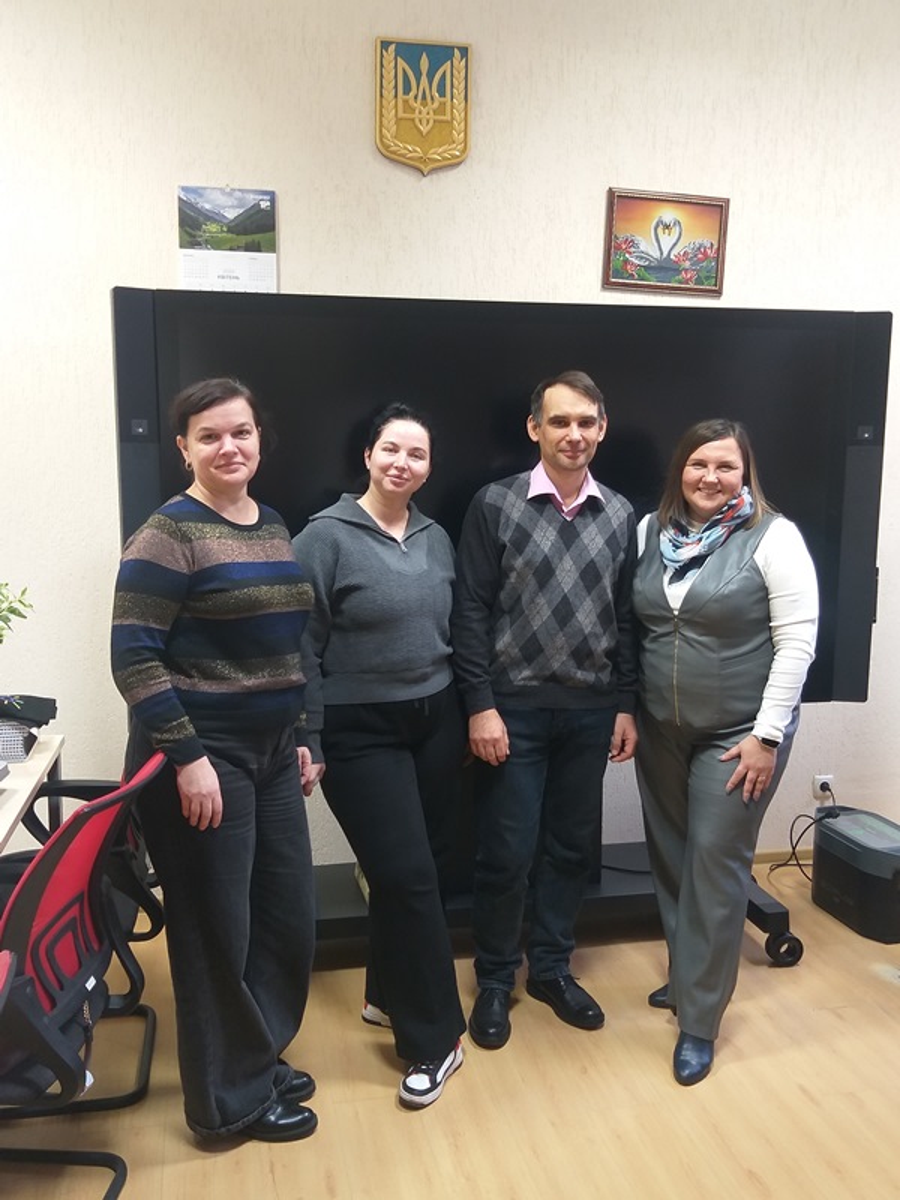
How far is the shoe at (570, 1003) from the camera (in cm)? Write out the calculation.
Edges: (530, 978), (597, 1030)
Actual size parallel to the image plane ≈ 24.0 cm
Size in pixels = √((597 - 530)² + (1030 - 978)²) = 85 px
Focal length ≈ 900 px
Distance from the camera = focal length × actual size / size in pixels = 900 × 24.0 / 85 = 254.1 cm
